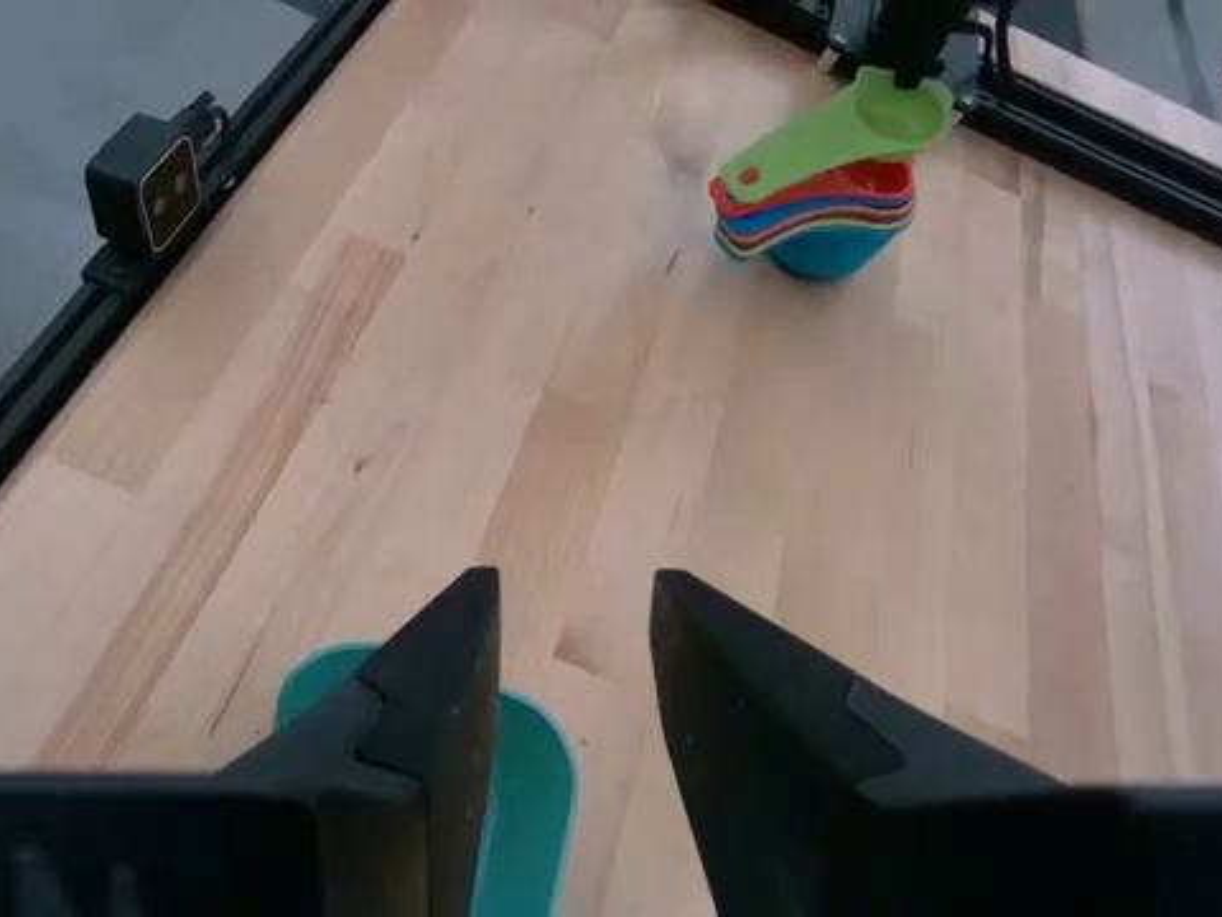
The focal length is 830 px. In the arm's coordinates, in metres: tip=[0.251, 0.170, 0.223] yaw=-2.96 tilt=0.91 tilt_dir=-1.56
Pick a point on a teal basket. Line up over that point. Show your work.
Teal basket: pixel (535, 767)
Where the gripper would land: (384, 818)
Offset right in the image ≈ 0.048 m
Offset up in the image ≈ 0.014 m
Image right, in the arm's axes = (cos(yaw), sin(yaw)) = (cos(-2.96), sin(-2.96)) = (-0.984, -0.181)
Image up, in the arm's axes = (-sin(yaw), cos(yaw)) = (0.181, -0.984)
Move = offset right * image right + offset up * image up = 0.048 * (-0.984, -0.181) + 0.014 * (0.181, -0.984) = (-0.045, -0.022) m
Goal = tip + move = (0.251, 0.170) + (-0.045, -0.022) = (0.206, 0.148) m
Length of the move = sqrt((-0.045)^2 + (-0.022)^2) = 0.050 m
Already lined up (within 0.02 m)? 0.050 >= 0.02, so no
